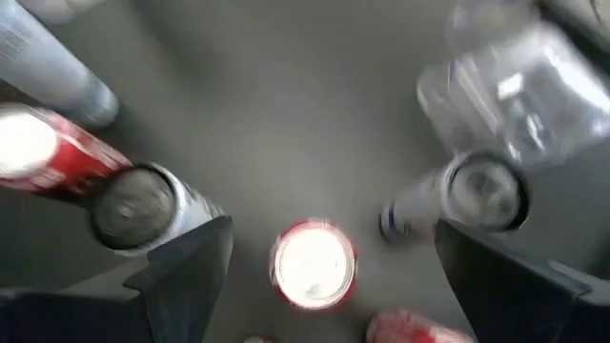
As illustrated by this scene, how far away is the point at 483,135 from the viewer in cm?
29.3

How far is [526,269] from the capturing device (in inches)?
2.70

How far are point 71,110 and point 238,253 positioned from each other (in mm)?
232

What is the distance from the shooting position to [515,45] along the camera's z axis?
43.1 centimetres

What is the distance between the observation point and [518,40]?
0.433m

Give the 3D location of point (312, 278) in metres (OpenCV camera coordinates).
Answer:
(0.004, 0.073, 0.213)

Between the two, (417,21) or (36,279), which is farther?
(417,21)

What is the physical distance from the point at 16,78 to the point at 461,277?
36.0 cm

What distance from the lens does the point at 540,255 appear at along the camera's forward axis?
353 millimetres

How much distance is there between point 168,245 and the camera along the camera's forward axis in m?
0.079

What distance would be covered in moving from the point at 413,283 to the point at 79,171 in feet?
1.112

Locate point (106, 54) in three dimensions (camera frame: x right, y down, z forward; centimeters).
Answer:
(-25.5, -15.0, 38.9)

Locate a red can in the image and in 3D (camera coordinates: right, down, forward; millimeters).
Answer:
(313,265), at (5, 65, 215)

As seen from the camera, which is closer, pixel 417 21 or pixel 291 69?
pixel 291 69

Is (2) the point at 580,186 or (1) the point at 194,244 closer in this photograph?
(1) the point at 194,244

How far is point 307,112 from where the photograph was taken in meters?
0.384

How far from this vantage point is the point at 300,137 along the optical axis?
37.5cm

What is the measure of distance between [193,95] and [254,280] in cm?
23.3
